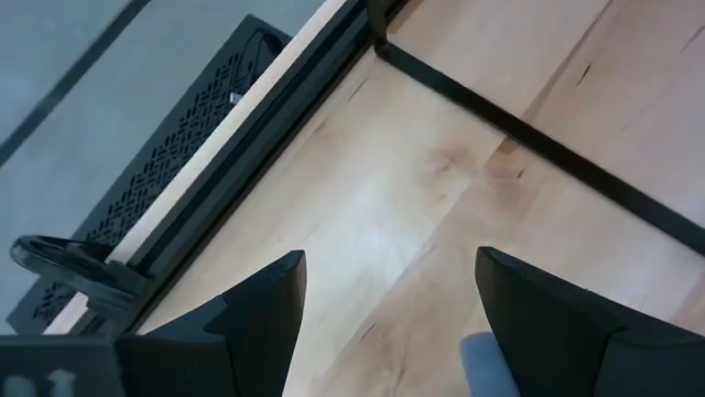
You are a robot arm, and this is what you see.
Q1. Need the closer of the spot at x=608, y=280 and the spot at x=187, y=70 to the camera.
1. the spot at x=187, y=70
2. the spot at x=608, y=280
A1. 2.

Q2. I'd like the distance from the camera to the spot at x=171, y=176.
1. 538 mm
2. 278 mm
3. 144 mm
A2. 1.

Q3. Distance of the spot at x=218, y=263 from the lens?
1. 109 mm
2. 33 mm
3. 197 mm
4. 60 mm
A3. 3.

Q4. From the camera, how far is the spot at x=586, y=192?
1. 107 mm
2. 175 mm
A4. 2.

Q5. For this image, determine the depth of the spot at x=650, y=203.
1. 168 mm
2. 83 mm
A5. 1.

Q6. The spot at x=353, y=206 is how far from the spot at x=650, y=203?
1. 144 mm
2. 89 mm
A6. 1.

Q7. Depth estimate for the spot at x=353, y=206, please.
1. 412 mm
2. 193 mm
3. 90 mm
4. 882 mm
A7. 2.

